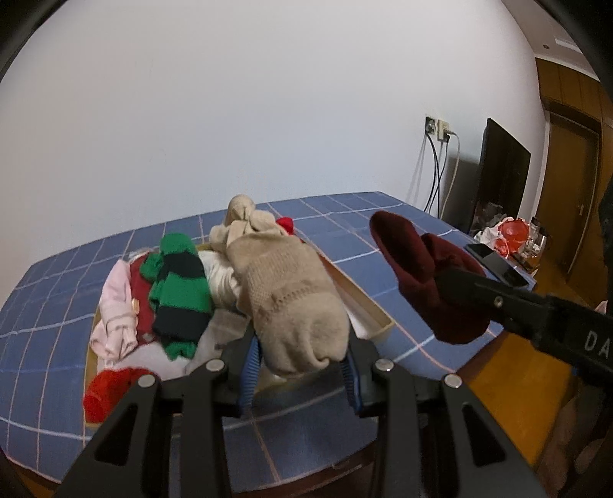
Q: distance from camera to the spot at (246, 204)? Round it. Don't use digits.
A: Twenty-seven centimetres.
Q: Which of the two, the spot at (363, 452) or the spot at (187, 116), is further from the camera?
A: The spot at (187, 116).
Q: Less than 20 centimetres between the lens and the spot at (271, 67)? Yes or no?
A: No.
